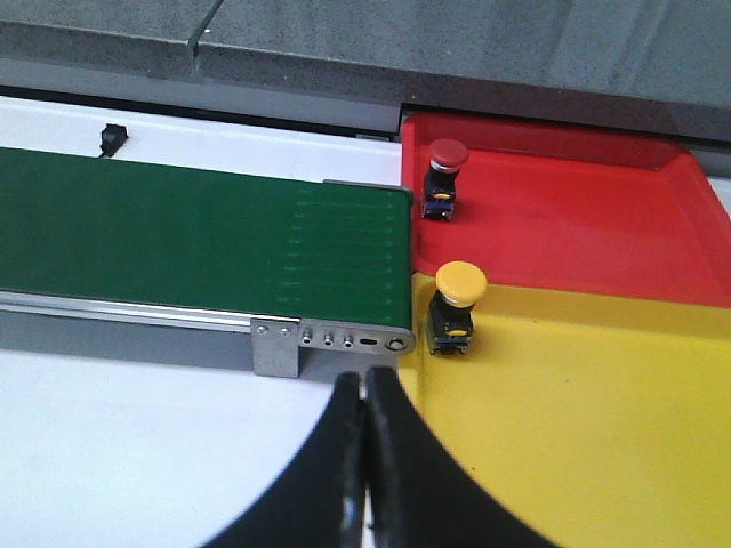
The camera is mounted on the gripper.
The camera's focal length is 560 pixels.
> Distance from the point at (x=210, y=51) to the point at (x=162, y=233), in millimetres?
252
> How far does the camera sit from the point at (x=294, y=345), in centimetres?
39.7
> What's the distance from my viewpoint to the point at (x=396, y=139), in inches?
26.2
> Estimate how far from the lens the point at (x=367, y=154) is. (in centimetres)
64.1
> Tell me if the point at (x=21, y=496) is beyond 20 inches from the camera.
No
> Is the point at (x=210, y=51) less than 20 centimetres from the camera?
No
